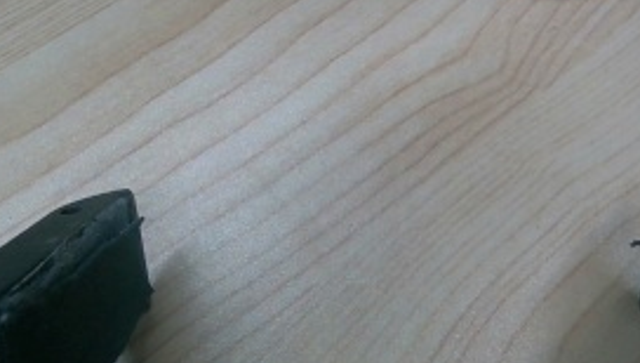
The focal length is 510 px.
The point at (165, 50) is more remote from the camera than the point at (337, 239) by 2.3 cm.
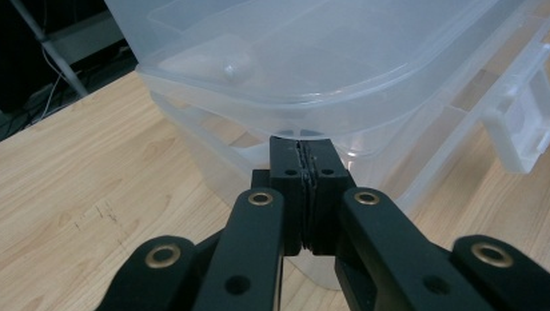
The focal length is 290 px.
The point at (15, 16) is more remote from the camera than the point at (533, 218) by 117.0 cm.
